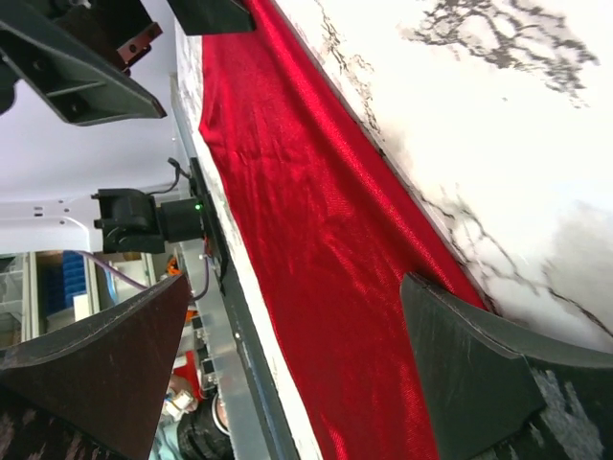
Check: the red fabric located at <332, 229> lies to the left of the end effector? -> nope
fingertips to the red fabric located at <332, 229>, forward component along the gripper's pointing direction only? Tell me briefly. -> 0.051 m.
